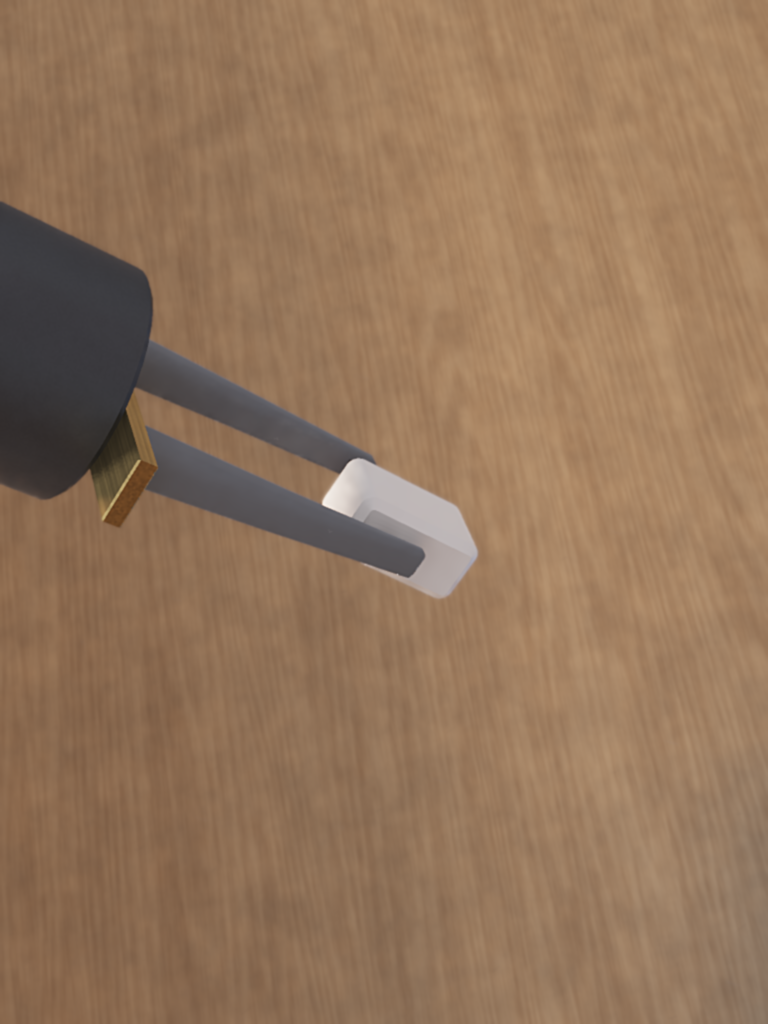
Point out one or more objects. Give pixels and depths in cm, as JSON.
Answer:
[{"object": "plug", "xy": [407, 523], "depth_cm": 47.5}]

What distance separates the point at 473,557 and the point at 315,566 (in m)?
1.366

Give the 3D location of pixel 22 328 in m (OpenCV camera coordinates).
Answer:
(-0.094, -0.048, 0.397)

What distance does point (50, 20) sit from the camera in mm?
2248

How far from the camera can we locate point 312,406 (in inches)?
76.70

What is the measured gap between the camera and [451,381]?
6.441 ft

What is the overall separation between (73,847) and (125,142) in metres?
0.996

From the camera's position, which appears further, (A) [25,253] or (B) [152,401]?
(B) [152,401]

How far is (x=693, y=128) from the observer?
214.6 centimetres

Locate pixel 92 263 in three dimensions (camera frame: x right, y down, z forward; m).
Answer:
(-0.080, -0.068, 0.418)

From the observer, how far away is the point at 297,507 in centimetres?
44.4

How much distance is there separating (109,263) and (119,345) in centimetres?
2.8

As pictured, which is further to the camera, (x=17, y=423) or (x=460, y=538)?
(x=460, y=538)

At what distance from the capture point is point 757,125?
2.148 metres

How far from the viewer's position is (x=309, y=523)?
1.467 feet

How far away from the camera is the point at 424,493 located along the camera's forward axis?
501 mm

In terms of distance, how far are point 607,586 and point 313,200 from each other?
68.4 cm
